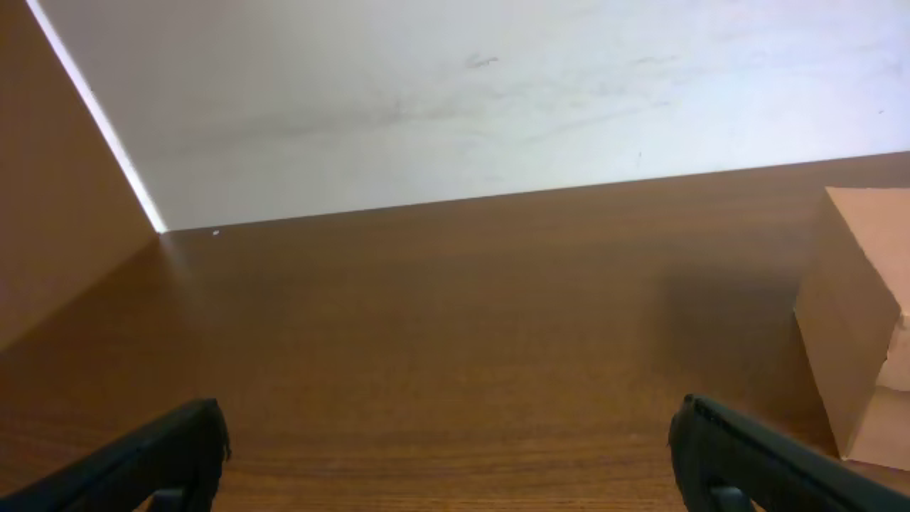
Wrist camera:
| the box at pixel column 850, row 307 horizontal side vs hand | right |
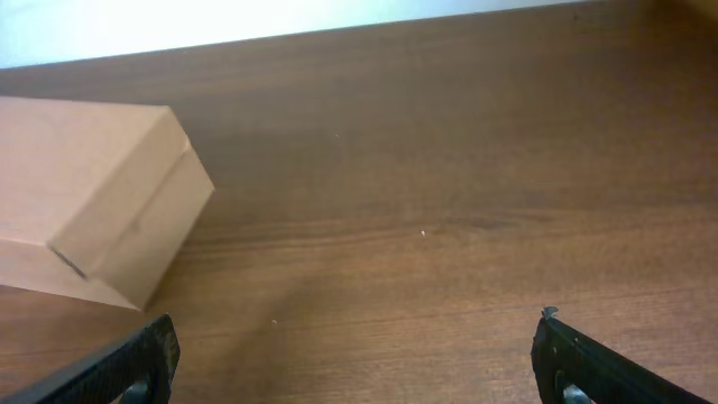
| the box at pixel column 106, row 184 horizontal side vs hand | left |
